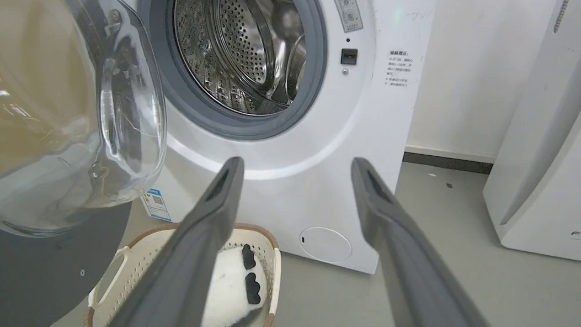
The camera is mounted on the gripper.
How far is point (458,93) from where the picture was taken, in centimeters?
roughly 79.1 centimetres
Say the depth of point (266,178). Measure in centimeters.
roughly 53.2 centimetres
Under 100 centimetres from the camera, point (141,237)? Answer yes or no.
yes
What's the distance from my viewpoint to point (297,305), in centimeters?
roughly 58.0 centimetres
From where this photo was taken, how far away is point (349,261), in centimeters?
roughly 59.4 centimetres
